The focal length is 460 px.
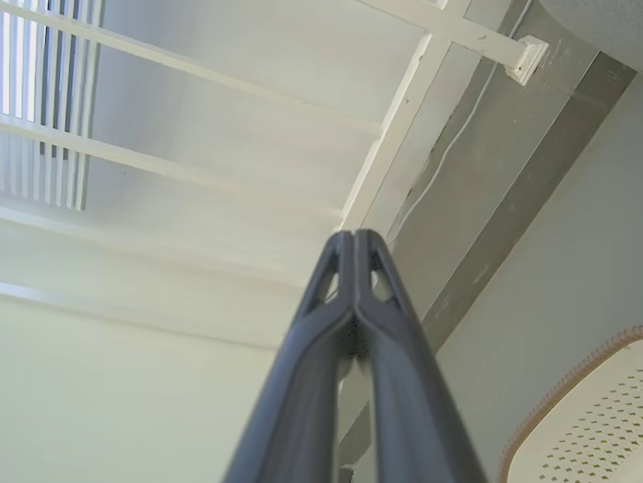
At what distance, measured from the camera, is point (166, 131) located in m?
1.01

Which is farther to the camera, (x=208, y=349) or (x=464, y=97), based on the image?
(x=208, y=349)

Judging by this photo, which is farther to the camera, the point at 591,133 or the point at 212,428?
the point at 212,428

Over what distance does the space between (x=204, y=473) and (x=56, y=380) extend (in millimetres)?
394

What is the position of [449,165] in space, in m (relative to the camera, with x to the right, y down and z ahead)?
(0.243, -0.143, 0.838)

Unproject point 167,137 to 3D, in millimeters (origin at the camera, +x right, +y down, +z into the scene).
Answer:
(-349, -237, 1019)

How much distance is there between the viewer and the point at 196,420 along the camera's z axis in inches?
43.15

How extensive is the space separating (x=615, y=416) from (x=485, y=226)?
36.4 cm

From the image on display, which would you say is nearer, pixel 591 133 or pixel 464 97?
pixel 591 133

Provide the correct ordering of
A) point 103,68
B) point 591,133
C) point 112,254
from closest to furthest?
point 591,133, point 103,68, point 112,254

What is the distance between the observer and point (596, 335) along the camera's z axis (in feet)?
1.84

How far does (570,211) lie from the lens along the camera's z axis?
0.64 m

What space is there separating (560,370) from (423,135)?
0.55 meters

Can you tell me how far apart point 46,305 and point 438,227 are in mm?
846

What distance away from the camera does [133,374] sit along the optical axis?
3.465ft

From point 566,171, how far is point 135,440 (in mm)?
1038

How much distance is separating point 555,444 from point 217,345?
80.0cm

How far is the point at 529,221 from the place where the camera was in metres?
0.72

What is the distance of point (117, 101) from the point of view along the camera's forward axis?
0.95 m

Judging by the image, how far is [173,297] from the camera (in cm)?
109.0

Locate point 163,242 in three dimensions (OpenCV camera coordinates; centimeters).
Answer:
(-36.9, 0.1, 107.2)

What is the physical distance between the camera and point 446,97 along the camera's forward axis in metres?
0.91

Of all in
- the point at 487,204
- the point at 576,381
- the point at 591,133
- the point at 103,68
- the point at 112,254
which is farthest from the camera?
the point at 112,254
